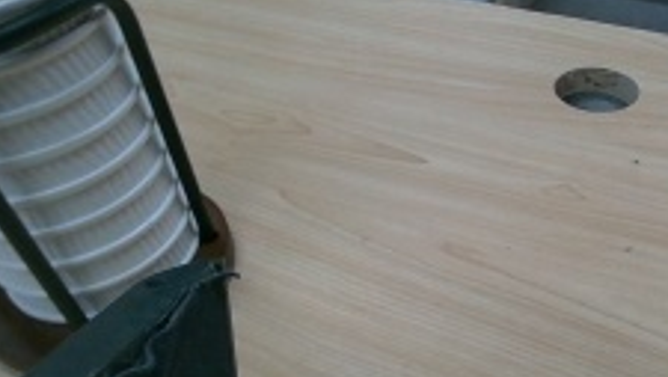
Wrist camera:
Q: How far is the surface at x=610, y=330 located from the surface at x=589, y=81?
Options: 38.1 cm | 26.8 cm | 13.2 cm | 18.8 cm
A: 18.8 cm
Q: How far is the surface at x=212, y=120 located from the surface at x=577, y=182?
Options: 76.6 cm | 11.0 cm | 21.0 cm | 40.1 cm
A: 21.0 cm
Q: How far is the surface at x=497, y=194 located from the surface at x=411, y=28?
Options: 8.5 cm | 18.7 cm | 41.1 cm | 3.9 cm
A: 18.7 cm
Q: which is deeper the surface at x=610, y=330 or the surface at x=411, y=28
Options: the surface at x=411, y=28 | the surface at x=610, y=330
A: the surface at x=411, y=28
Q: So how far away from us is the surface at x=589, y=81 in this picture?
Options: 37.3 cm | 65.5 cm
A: 37.3 cm
